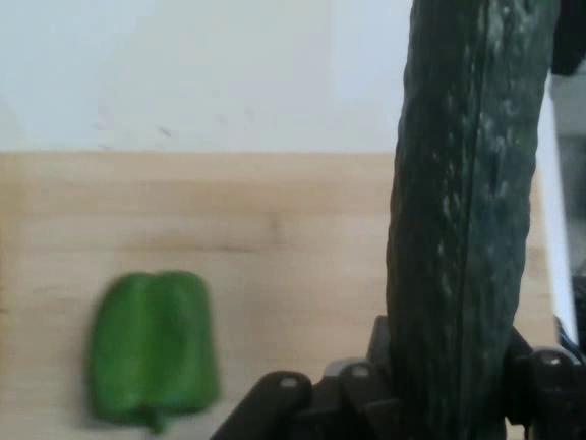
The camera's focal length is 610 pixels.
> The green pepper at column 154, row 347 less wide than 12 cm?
Yes
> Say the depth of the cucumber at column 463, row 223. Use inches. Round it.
5 in
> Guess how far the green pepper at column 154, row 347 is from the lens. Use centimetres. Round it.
32 cm
